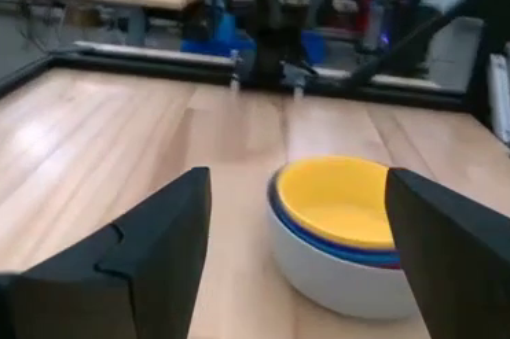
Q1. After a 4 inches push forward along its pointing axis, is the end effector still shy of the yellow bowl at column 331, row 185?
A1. Yep

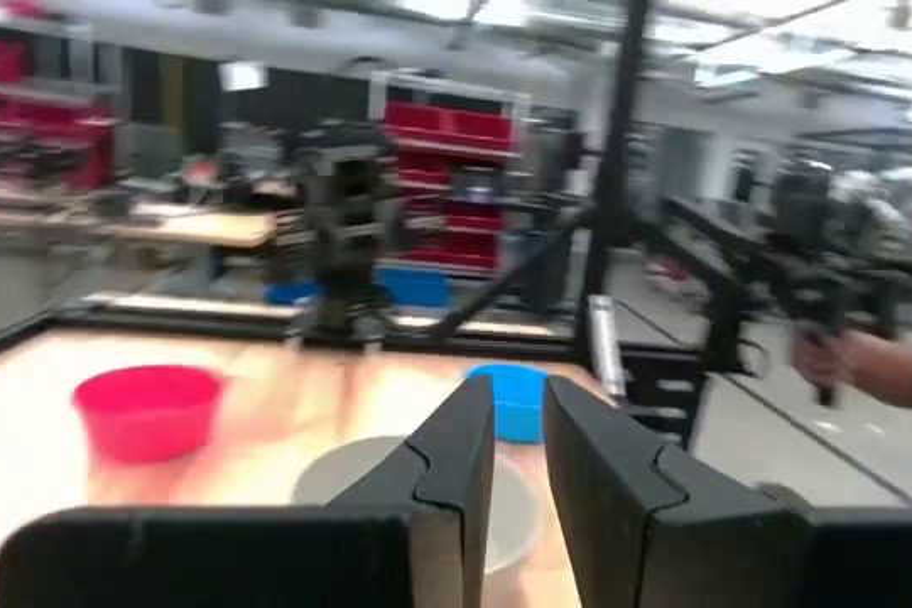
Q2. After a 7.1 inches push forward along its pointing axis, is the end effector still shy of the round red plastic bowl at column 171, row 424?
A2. Yep

